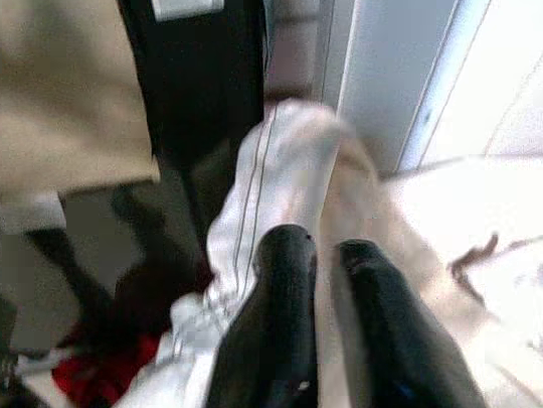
Check the photo: how much farther is the spot at pixel (482, 51) than the spot at pixel (401, 281) in m?
0.134 m
Can you tell me whether the spot at pixel (314, 262) or the spot at pixel (437, 122) is closer to the camera?
the spot at pixel (314, 262)
For the spot at pixel (78, 382) and the spot at pixel (387, 311), how much farther from the camera is the first in m?
0.739 m
Find the depth of the spot at pixel (478, 155). Report lengths in m.
0.277 m
